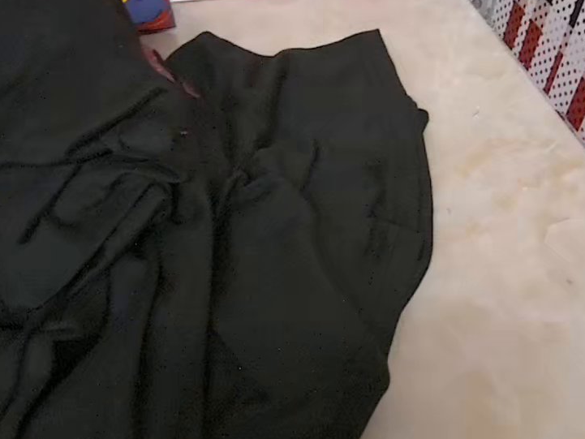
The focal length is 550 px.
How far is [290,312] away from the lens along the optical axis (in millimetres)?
228

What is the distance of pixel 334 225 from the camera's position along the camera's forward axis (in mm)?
264

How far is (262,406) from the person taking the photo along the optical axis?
216 millimetres

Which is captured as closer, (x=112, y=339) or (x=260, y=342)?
(x=112, y=339)

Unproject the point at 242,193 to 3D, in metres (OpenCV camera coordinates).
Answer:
(-0.022, -0.012, 0.258)

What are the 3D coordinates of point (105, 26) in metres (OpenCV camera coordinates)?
(-0.078, -0.077, 0.235)

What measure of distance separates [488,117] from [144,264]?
0.238 meters

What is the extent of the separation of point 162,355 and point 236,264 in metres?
0.049

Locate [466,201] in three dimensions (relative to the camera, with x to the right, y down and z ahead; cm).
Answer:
(9.9, -1.0, 30.0)

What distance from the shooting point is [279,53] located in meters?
0.368

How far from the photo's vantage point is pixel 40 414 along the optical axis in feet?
0.611

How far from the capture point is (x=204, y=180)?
0.809 feet

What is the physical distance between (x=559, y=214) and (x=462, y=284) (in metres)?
0.078

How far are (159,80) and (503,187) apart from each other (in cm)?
19.8

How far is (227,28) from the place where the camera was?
410 mm

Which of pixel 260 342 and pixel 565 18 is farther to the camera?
pixel 565 18

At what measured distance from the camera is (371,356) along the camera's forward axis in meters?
0.228

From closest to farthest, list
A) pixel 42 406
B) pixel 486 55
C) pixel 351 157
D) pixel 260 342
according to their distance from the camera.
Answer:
pixel 42 406 → pixel 260 342 → pixel 351 157 → pixel 486 55

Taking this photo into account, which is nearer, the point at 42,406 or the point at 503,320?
the point at 42,406

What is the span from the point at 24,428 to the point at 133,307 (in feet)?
0.157

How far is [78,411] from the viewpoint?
187 mm

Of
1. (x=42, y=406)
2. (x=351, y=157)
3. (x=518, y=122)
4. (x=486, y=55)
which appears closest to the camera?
(x=42, y=406)

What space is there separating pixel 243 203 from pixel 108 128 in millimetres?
65
